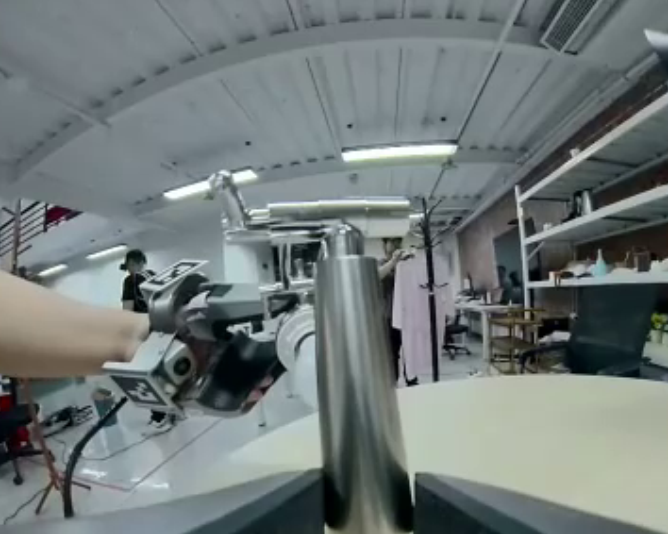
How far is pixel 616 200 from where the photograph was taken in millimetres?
1710

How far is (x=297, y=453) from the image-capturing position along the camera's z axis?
361 mm

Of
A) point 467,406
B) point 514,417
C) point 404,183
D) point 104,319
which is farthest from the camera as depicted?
point 404,183

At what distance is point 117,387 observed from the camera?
0.199 metres

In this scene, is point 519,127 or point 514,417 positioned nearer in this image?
point 514,417

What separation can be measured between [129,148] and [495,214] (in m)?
4.935

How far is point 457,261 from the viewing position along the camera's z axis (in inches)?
187.72

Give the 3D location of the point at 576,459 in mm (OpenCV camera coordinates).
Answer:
(293, 218, 217)

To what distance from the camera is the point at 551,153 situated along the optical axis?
8.730 ft

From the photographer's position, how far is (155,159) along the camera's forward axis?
3192 millimetres

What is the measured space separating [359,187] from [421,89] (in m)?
2.182

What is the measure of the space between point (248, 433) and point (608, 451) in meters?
2.302

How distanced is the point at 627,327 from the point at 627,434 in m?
1.080

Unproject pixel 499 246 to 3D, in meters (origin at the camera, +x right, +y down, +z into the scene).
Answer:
(2.188, -0.358, 3.503)

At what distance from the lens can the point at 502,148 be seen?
133.06 inches

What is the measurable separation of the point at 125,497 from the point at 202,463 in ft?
1.752

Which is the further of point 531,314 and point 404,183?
point 404,183

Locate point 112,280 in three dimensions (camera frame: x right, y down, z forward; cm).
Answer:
(-435.1, 5.7, 500.4)

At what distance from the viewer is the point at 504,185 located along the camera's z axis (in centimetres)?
374.6

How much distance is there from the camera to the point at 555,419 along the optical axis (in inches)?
12.82

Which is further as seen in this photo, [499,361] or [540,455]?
[499,361]

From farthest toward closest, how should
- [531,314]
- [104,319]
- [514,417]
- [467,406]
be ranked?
[531,314] → [467,406] → [514,417] → [104,319]

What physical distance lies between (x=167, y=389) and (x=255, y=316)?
9.6 centimetres
